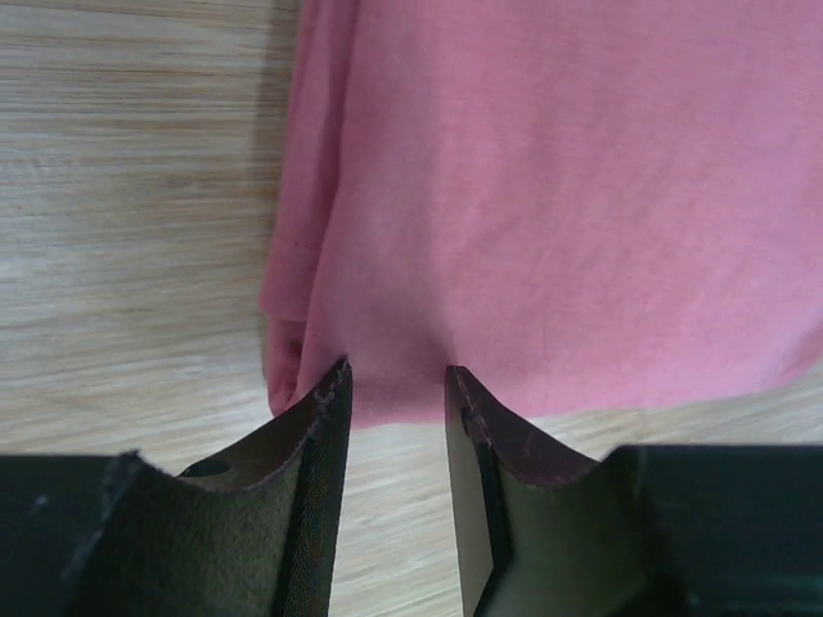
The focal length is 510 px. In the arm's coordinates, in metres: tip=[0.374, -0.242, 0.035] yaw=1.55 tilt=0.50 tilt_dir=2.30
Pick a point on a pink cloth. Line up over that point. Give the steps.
Pink cloth: at (558, 198)
Where the gripper would land: (392, 358)
Gap right in the image ≈ 0.052 m
Gap up in the image ≈ 0.045 m
Image right, in the arm's axes = (cos(yaw), sin(yaw)) = (cos(1.55), sin(1.55)) = (0.021, 1.000)
Image up, in the arm's axes = (-sin(yaw), cos(yaw)) = (-1.000, 0.021)
Move = gap right * image right + gap up * image up = 0.052 * (0.021, 1.000) + 0.045 * (-1.000, 0.021) = (-0.044, 0.053) m
Target = tip + move = (0.374, -0.242) + (-0.044, 0.053) = (0.330, -0.189) m
Length of the move = sqrt((-0.044)^2 + 0.053^2) = 0.069 m
Lined up before moving (within 0.02 m)? 0.069 >= 0.02, so no
